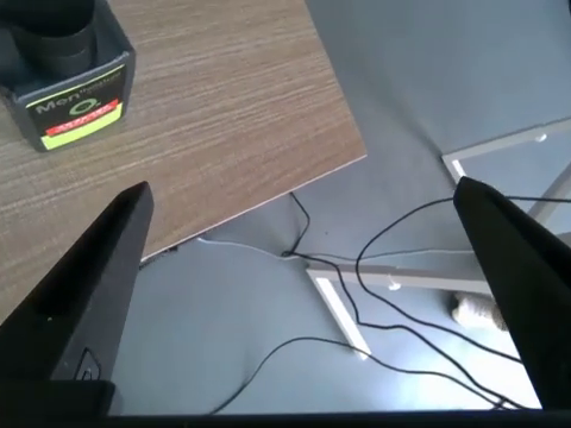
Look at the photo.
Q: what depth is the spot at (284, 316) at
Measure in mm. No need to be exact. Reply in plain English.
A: Looks like 1065 mm.
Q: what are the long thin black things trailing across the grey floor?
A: black cables
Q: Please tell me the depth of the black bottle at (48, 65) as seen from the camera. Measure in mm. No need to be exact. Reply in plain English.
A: Close to 156 mm.
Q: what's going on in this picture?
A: a gripper's dark fingers are over the corner of a wood-grain table with a black container on it, and there are cables and pale metal frames on the grey floor below.
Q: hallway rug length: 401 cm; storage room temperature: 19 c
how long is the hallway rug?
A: the hallway rug is 401 cm long.
